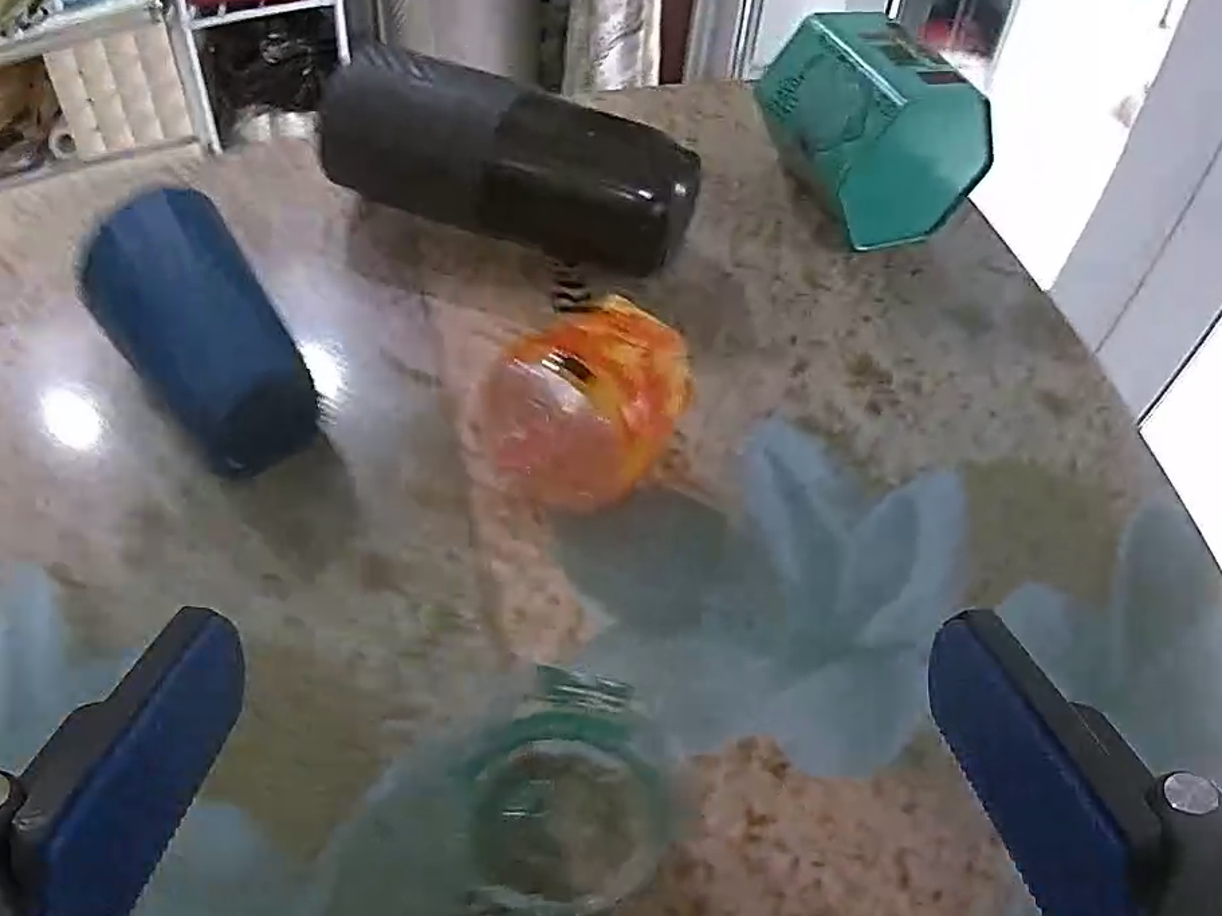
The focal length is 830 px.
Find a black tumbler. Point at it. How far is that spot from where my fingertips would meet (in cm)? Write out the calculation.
Where the fingertips would meet: pixel (597, 595), depth ~ 13.1 cm
Black tumbler: pixel (455, 145), depth ~ 34.9 cm
Ahead = object depth - fingertip depth = 34.9 - 13.1 = 21.8 cm
Right of the fingertips ~ -6.3 cm
Down from the fingertips ~ -13.8 cm
Distance = sqrt(ahead**2 + right**2 + down**2) = sqrt(21.8**2 + (-6.3)**2 + (-13.8)**2) = 26.6 cm
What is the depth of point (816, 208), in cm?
43.3
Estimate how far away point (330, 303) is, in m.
0.369
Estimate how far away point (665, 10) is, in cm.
154.0
